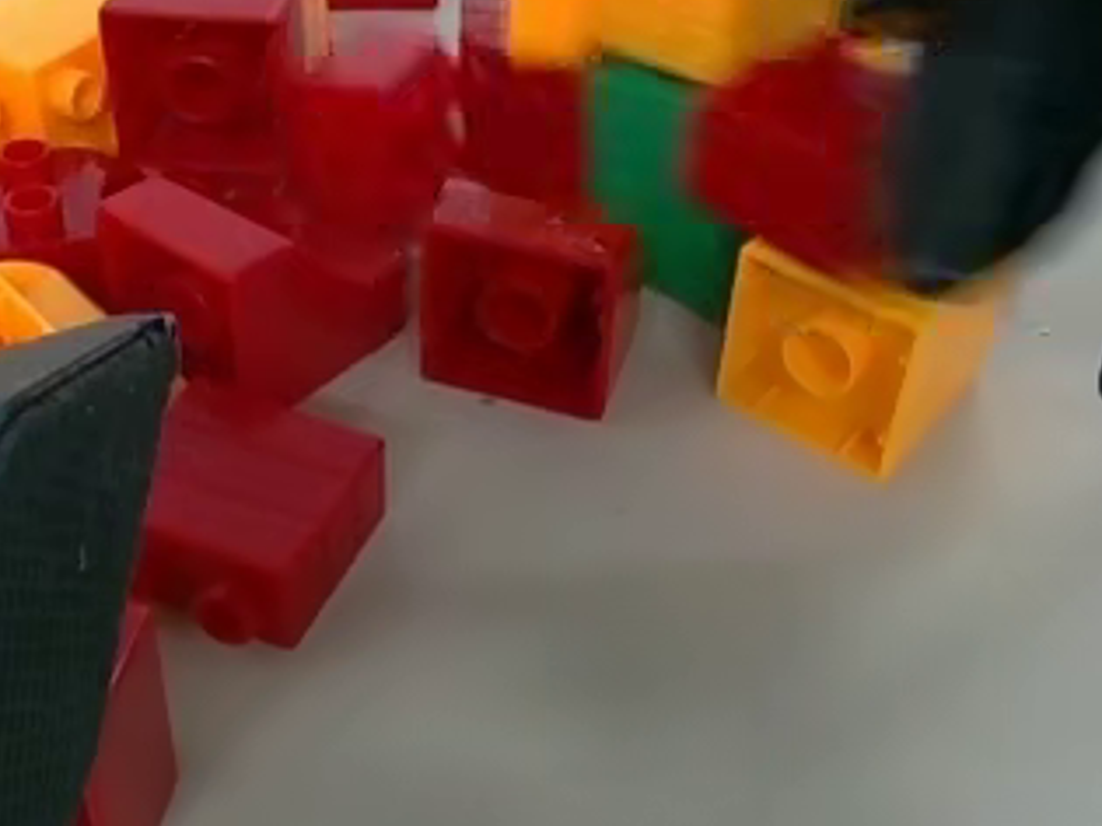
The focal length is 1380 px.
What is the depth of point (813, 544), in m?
0.19
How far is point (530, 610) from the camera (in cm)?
17.9
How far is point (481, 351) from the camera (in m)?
0.21
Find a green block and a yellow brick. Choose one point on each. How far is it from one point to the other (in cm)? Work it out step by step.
Green block: at (641, 106), depth ~ 21.7 cm
Yellow brick: at (844, 365), depth ~ 19.4 cm
Difference across the image ~ 4.8 cm
Depth difference = 21.7 - 19.4 = 2.3 cm
Total distance = sqrt(difference across the image**2 + depth difference**2) = sqrt(4.8**2 + 2.3**2) = 5.3 cm
